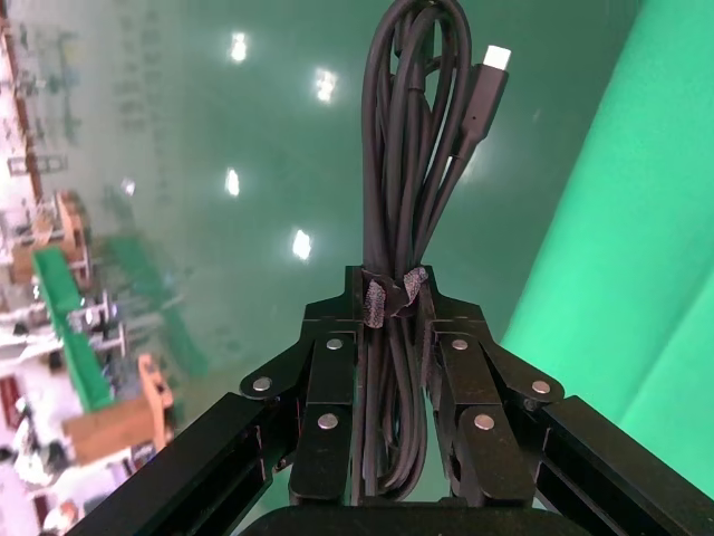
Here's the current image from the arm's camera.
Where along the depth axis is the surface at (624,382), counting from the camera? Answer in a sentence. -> The camera is 340 mm from the surface at (624,382).
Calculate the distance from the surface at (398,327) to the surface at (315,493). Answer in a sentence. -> I get 80 mm.
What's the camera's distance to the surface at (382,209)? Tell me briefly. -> About 149 mm from the camera.
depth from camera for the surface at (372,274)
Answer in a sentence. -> That's 152 mm.
